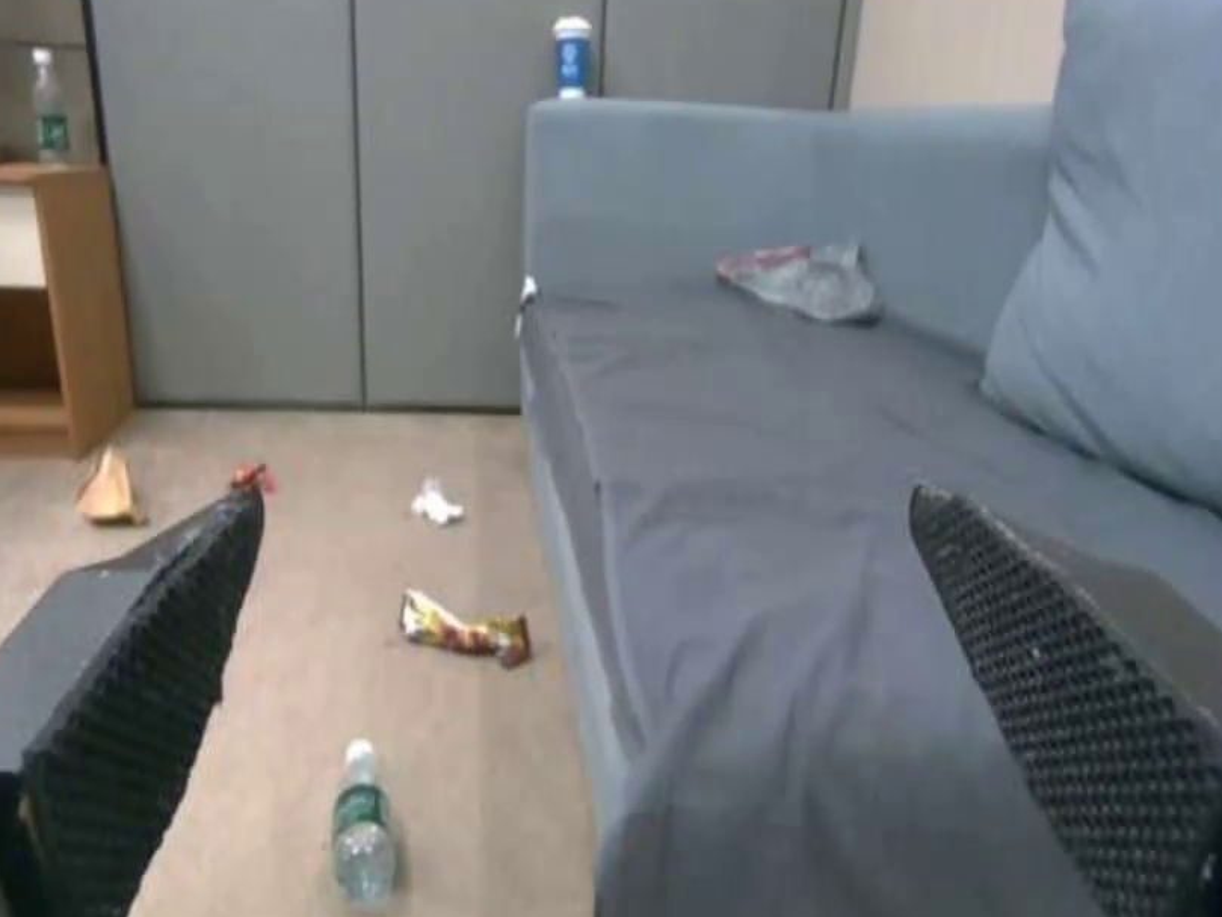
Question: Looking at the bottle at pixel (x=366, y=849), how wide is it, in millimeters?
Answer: 57

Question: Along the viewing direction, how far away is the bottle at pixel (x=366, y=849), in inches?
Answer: 27.6

